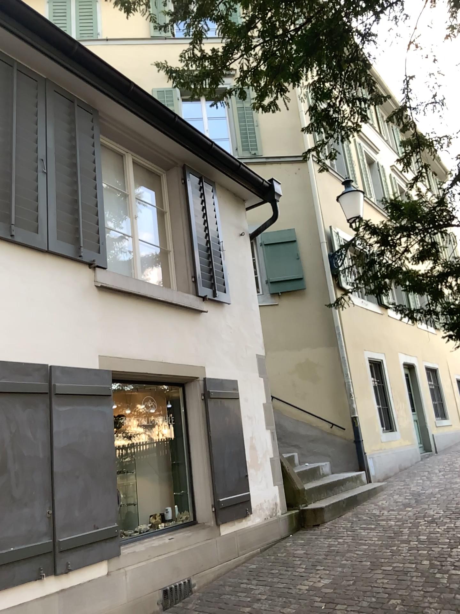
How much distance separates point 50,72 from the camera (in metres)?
4.45

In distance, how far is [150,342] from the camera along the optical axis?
4953 mm

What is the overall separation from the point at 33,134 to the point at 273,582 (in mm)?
4316

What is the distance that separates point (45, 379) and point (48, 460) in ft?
1.88

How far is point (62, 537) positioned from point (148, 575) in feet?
3.24

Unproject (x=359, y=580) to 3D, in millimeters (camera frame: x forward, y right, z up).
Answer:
(4301, 1074, -2298)

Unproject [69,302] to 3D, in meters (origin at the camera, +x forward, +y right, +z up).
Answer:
(4.20, -1.32, 0.03)

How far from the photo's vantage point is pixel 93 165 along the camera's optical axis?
4.79 m

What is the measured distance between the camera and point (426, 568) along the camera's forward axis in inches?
173

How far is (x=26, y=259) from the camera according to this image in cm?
393

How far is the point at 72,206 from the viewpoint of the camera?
14.6 ft

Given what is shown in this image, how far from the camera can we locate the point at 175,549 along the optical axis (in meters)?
4.51

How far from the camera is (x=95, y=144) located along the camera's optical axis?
4895mm

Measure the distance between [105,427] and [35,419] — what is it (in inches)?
25.5

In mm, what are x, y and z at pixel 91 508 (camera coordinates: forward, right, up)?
(3824, -1040, -1509)

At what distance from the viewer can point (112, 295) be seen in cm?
463
